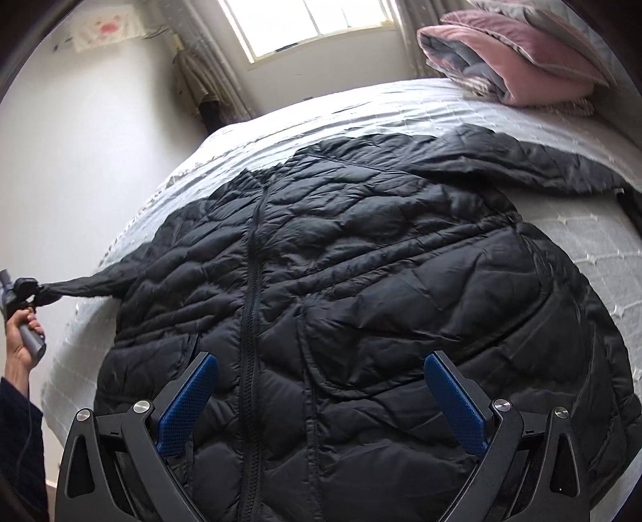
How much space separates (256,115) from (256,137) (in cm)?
178.6

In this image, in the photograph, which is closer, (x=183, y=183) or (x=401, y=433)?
(x=401, y=433)

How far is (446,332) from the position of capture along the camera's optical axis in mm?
139

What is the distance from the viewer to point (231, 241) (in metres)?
0.30

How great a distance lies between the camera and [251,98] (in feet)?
6.38

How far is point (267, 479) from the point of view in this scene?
118 mm

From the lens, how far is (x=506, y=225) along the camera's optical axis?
0.19 m

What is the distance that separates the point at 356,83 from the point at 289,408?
2568mm

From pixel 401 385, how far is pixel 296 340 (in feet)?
0.28

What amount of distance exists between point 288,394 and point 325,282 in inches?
3.83

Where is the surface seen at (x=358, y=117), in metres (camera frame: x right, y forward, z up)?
(0.100, 0.602, 0.475)

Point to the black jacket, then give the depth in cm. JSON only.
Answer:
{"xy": [361, 281], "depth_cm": 19.5}

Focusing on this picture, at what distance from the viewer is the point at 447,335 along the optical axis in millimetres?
137

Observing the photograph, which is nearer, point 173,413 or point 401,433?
point 173,413

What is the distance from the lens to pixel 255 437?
142 millimetres

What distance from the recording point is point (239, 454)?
13.5 cm

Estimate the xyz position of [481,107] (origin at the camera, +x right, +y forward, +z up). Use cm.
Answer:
(46.8, 49.2, 52.0)

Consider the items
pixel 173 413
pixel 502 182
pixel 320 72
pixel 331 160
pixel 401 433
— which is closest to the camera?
pixel 173 413
